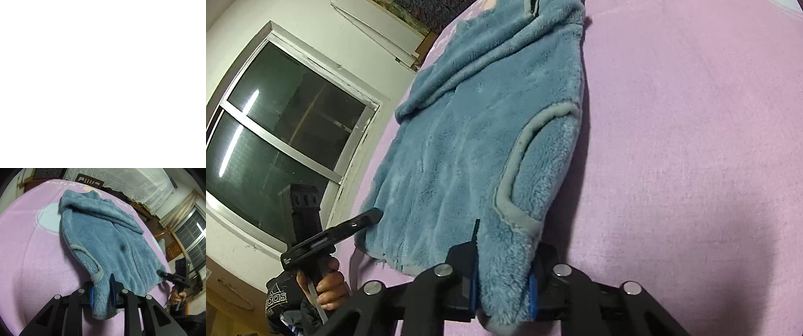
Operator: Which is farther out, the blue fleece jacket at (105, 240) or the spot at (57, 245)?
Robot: The blue fleece jacket at (105, 240).
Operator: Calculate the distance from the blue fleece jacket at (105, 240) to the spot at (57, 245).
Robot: 10.0 cm.
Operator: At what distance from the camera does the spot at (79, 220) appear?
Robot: 16.8 cm.
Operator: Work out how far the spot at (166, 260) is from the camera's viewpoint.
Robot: 42.3 cm.
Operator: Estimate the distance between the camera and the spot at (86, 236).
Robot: 15.1 cm.
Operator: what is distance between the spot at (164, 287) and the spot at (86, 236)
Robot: 35.0 cm.
